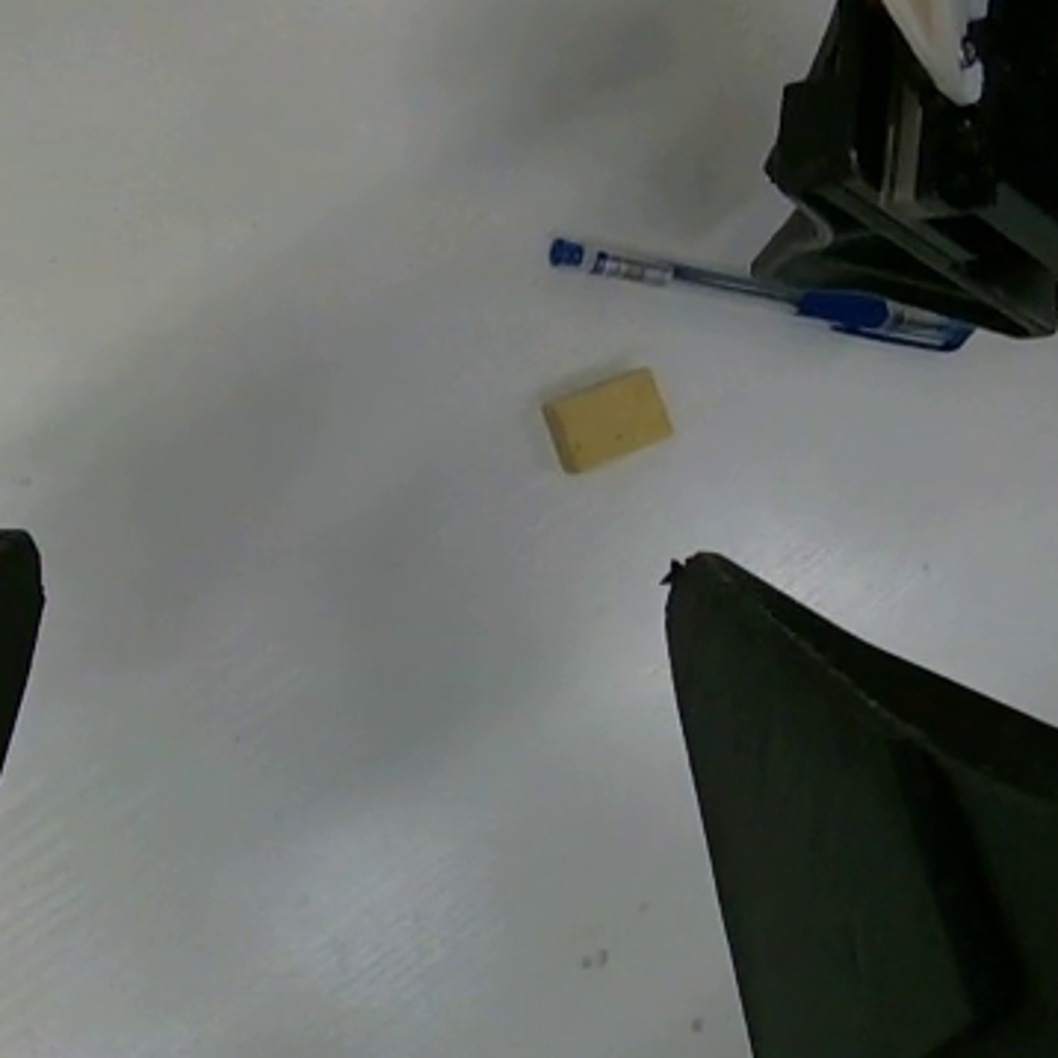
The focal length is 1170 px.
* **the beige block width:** 2 cm
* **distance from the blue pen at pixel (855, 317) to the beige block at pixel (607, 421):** 10 cm
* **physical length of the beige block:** 4 cm
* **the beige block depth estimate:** 34 cm
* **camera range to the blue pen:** 37 cm
